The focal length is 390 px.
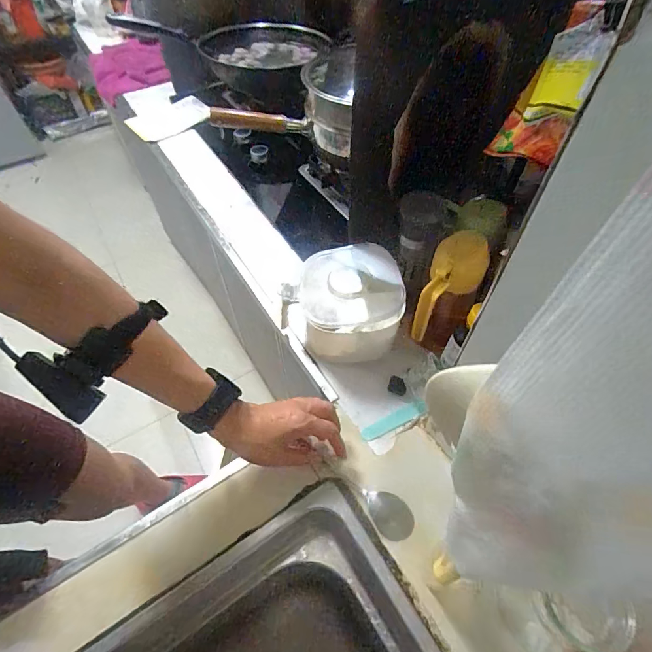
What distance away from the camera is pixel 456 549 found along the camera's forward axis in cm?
24.1

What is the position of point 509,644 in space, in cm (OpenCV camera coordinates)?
(17.3, 29.9, 38.3)

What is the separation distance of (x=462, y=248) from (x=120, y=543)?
0.503 m

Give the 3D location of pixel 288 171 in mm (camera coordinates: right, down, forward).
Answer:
(-82, -342, 852)

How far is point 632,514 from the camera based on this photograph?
14.4cm

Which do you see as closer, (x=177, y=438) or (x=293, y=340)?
(x=293, y=340)

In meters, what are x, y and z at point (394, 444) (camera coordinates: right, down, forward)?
(0.086, 0.148, 0.505)

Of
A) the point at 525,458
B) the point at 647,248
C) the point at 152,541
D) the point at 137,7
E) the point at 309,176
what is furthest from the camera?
the point at 137,7

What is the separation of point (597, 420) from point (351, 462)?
38.9 cm

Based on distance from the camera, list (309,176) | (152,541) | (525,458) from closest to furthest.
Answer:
1. (525,458)
2. (152,541)
3. (309,176)

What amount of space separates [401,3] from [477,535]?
0.475 metres

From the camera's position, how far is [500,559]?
211 mm

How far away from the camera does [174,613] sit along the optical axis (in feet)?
1.369

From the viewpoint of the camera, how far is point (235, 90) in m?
0.963

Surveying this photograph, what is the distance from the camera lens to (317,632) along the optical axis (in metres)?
0.559

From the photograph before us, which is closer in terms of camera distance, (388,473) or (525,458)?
(525,458)

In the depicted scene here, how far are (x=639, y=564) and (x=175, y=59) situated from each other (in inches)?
49.30

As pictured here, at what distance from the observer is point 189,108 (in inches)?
39.71

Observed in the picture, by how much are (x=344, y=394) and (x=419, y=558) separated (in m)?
0.206

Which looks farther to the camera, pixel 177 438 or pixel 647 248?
pixel 177 438

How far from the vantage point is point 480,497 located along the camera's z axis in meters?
0.206

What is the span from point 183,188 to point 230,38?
0.549m

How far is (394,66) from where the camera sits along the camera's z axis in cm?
49.1
